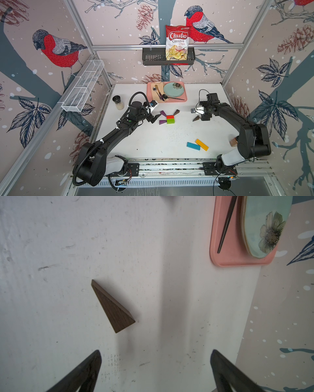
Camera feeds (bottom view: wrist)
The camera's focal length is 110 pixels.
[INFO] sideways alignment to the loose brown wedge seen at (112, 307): Left by 4.8 centimeters
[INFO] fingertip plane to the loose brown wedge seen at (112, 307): 3.8 centimeters
